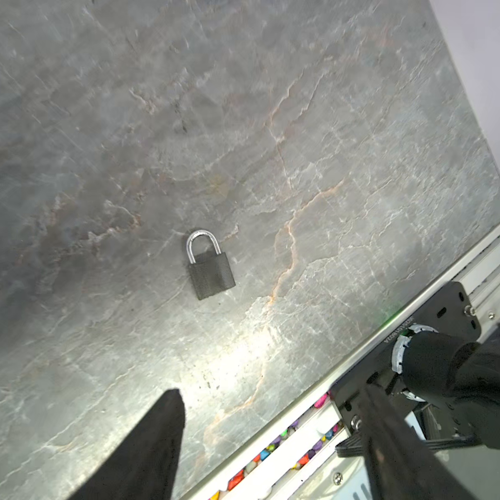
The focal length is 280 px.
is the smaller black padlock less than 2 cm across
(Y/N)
N
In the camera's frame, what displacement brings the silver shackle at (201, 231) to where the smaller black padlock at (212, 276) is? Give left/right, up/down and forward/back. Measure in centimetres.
right by 1.1 cm, down by 3.4 cm, back by 1.0 cm
